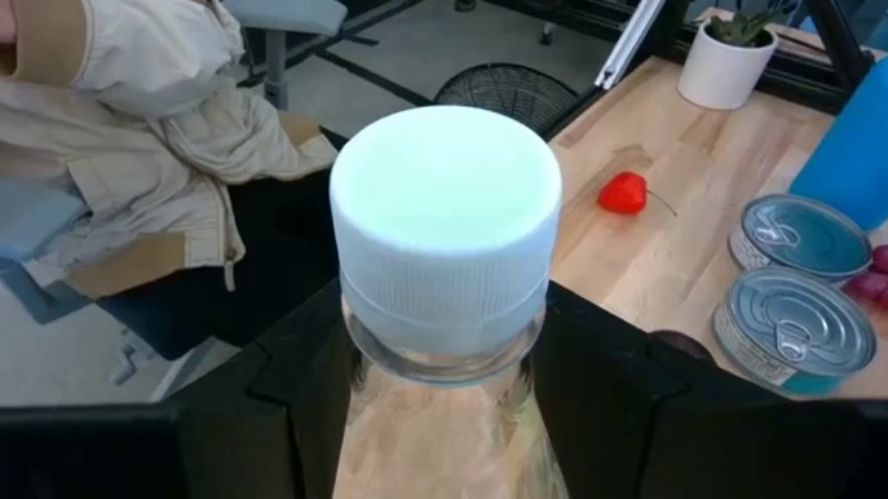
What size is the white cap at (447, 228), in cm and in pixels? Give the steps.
Real size ≈ 3.4 cm
Endpoints: (447, 107), (447, 353)
Size in pixels = 353 − 107 = 246 px
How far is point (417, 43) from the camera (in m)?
2.450
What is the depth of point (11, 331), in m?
1.203
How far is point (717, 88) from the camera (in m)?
0.541
